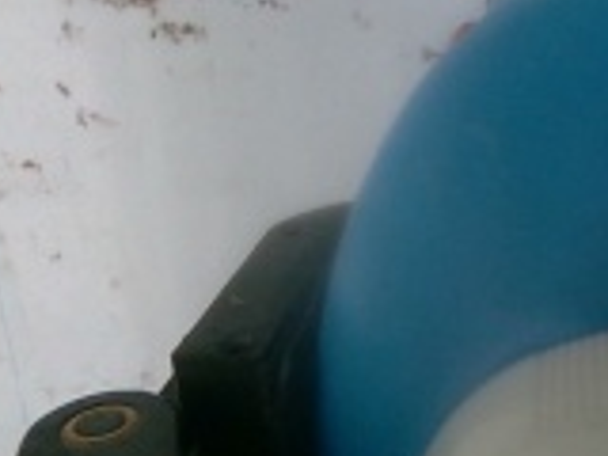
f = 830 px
Operator: depth of the spot at pixel (134, 321)
(a) 16.8 cm (b) 10.6 cm (c) 26.8 cm (d) 6.7 cm
Robot: (c) 26.8 cm
Operator: Is the spot at pixel (184, 305) nearer to the camera than the spot at pixel (568, 112), or the other way round?
(a) the spot at pixel (568, 112) (b) the spot at pixel (184, 305)
Robot: (a) the spot at pixel (568, 112)
Operator: Compute the depth of the spot at pixel (564, 226) in camera coordinates.
(a) 6.4 cm (b) 4.6 cm
Robot: (a) 6.4 cm
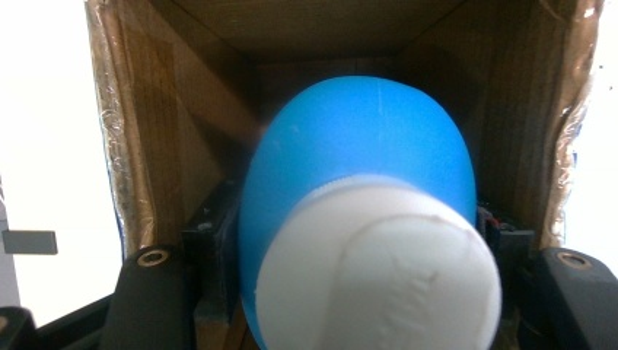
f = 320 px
Operator: depth of the spot at pixel (147, 228)
(a) 6.9 cm (b) 18.0 cm (c) 4.3 cm (d) 11.2 cm
Robot: (a) 6.9 cm
Operator: Is the spot at pixel (21, 250) nearer to the camera than the spot at pixel (343, 150), or the other way round?
(a) the spot at pixel (21, 250) (b) the spot at pixel (343, 150)
Robot: (b) the spot at pixel (343, 150)
Operator: Compute the depth of the spot at pixel (254, 67) in camera coordinates.
(a) 11.0 cm (b) 81.4 cm (c) 41.8 cm (d) 21.4 cm
Robot: (d) 21.4 cm
